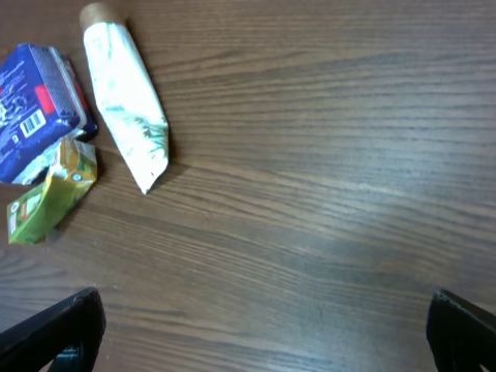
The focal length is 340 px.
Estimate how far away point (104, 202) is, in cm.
40.6
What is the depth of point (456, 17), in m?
0.280
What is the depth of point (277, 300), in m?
0.325
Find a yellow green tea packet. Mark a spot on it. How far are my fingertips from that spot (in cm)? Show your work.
Where the fingertips would meet: at (262, 307), depth ≈ 9.5 cm
Yellow green tea packet: at (35, 212), depth ≈ 36.9 cm
Ahead = object depth - fingertip depth = 36.9 - 9.5 = 27.4 cm
Right of the fingertips ≈ -25.3 cm
Down from the fingertips ≈ -0.4 cm
Distance = sqrt(ahead^2 + right^2 + down^2) = sqrt(27.4^2 + (-25.3)^2 + (-0.4)^2) = 37.3 cm
